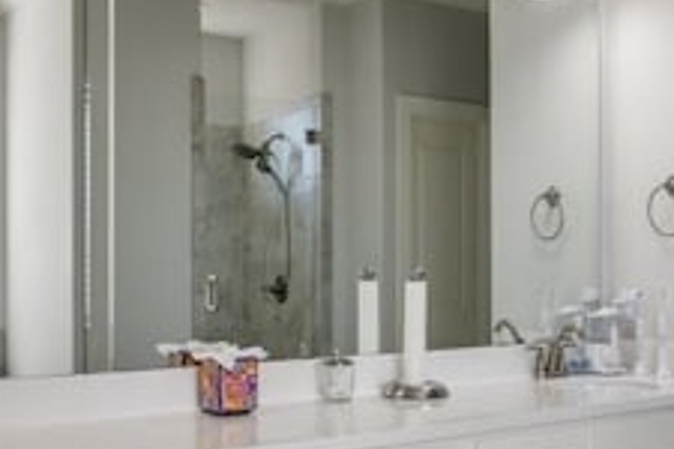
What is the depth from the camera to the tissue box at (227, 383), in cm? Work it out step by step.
Opposite edges: (195, 385), (259, 385)
Physical size across the line of sight ≈ 15.2 cm
Apparent size = 259 - 195 = 64 px
Focal length ≈ 920 px
Depth = focal length * physical size / apparent size = 920 * 15.2 / 64 = 218.5 cm
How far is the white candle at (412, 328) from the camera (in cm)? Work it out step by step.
Opposite edges: (415, 271), (413, 386)
Physical size across the line of sight ≈ 32.2 cm
Apparent size = sqrt((415 - 413)^2 + (386 - 271)^2) = 115 px
Depth = focal length * physical size / apparent size = 920 * 32.2 / 115 = 257.6 cm
